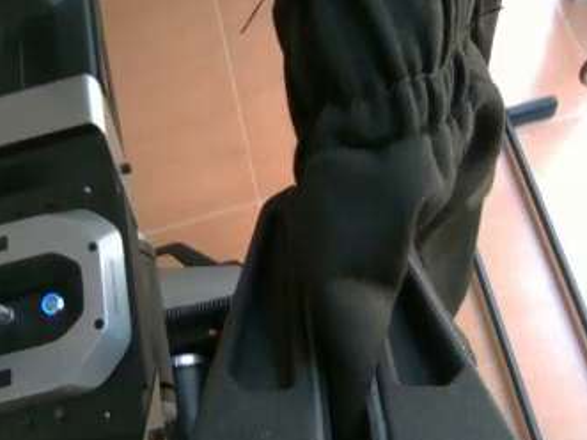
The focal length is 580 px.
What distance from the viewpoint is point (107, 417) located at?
0.395 meters

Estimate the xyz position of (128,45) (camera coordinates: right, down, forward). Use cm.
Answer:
(-46.8, -49.4, 161.7)

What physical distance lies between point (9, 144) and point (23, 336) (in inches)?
6.22

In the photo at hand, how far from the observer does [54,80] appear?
1.582ft

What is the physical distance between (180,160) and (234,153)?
144 millimetres

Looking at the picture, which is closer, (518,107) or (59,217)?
(59,217)

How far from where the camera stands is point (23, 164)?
0.468 metres

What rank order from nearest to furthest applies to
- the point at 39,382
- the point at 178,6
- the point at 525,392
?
the point at 39,382, the point at 525,392, the point at 178,6

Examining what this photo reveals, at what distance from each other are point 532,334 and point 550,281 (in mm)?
123

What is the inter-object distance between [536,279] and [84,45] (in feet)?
3.494

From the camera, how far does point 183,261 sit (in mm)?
1116

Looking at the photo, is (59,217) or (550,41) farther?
(550,41)

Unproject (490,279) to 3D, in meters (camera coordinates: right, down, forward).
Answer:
(0.427, 0.130, 1.256)

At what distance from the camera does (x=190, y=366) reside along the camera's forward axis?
1020mm

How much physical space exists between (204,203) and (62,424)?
3.312 ft

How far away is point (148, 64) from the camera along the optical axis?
1.575 metres

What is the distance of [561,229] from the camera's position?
1.264 m

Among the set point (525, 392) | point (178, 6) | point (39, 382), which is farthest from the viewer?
point (178, 6)

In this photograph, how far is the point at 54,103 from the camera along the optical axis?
1.547 feet

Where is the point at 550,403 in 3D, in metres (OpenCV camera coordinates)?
(0.517, 0.371, 1.154)

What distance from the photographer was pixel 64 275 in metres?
0.432

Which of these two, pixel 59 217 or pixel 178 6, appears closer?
pixel 59 217

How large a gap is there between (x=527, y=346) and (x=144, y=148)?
1021 millimetres
